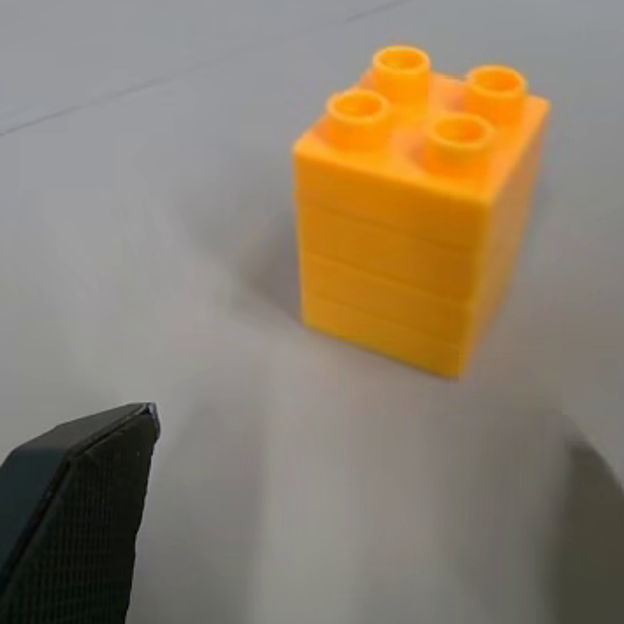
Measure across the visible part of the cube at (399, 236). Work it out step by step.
Real span ≈ 5.1 cm
Opposite edges: (374, 351), (435, 72)
Apparent span = sqrt((435 - 374)^2 + (351 - 72)^2) = 286 px
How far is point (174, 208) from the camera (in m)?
0.161
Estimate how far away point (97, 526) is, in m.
0.076
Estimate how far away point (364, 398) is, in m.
0.126
